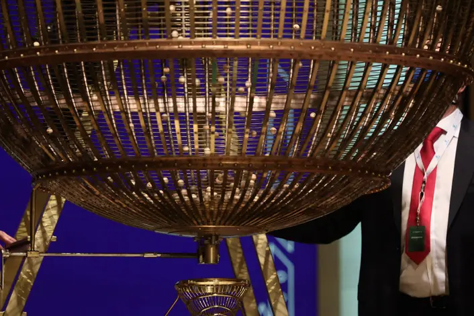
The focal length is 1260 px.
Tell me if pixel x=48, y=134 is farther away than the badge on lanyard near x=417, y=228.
No
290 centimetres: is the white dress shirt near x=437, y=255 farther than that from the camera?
Yes
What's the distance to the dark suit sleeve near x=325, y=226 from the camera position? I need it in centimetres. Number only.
422.5
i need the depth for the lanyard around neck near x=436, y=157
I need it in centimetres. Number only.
439.7
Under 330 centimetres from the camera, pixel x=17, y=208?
No
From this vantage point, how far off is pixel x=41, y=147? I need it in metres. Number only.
2.908
